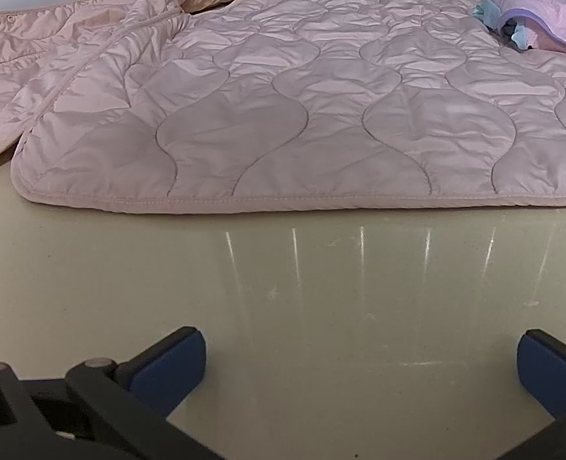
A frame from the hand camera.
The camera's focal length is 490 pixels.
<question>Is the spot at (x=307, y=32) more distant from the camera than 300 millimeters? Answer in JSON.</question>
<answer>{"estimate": true}</answer>
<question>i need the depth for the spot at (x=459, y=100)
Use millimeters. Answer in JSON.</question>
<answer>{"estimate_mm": 285}</answer>
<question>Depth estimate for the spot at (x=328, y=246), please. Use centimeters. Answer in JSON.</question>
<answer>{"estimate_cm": 20.2}</answer>
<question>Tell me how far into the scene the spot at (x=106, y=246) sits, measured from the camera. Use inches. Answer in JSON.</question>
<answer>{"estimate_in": 8.5}</answer>
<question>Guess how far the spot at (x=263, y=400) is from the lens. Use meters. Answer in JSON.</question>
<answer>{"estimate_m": 0.149}</answer>
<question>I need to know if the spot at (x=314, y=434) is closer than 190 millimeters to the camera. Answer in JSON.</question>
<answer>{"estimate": true}</answer>
